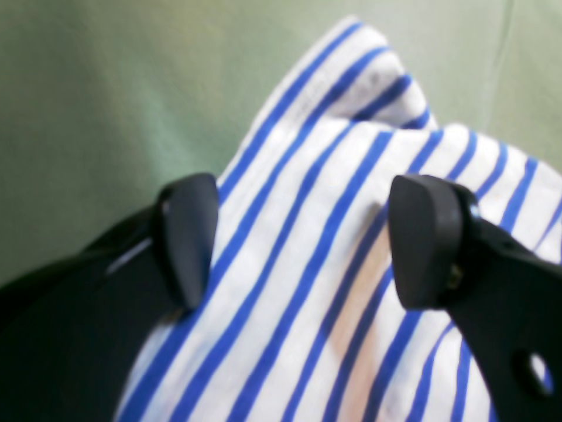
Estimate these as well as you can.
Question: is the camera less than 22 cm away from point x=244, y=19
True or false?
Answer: true

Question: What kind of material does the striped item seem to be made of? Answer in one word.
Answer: Fabric

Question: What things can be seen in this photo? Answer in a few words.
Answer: Striped cloth, green surface, two dark gripper fingers

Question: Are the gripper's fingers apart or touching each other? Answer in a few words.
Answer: Apart, with a gap between

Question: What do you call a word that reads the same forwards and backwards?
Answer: It is called a palindrome.

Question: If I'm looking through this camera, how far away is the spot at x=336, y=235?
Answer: ~13.6 cm

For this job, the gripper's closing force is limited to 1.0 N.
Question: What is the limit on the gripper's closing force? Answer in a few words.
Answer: 1.0 N

